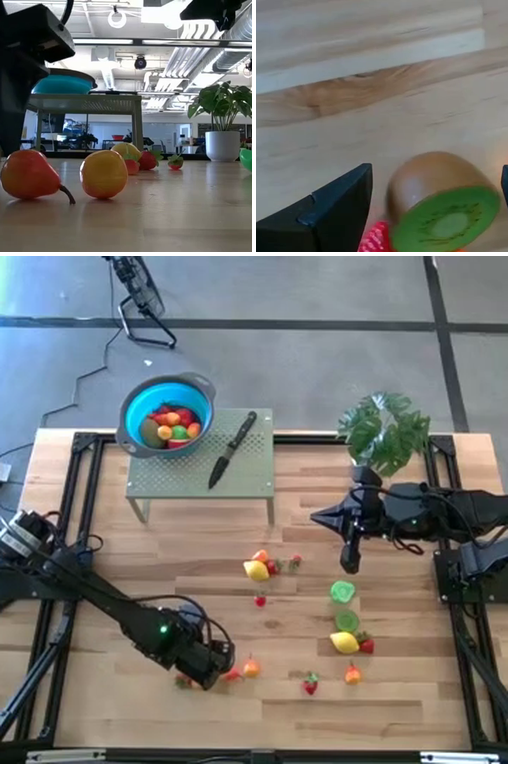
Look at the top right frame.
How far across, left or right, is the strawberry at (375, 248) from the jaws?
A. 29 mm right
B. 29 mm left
B
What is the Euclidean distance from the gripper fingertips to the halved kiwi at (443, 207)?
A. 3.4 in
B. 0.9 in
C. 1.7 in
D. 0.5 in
B
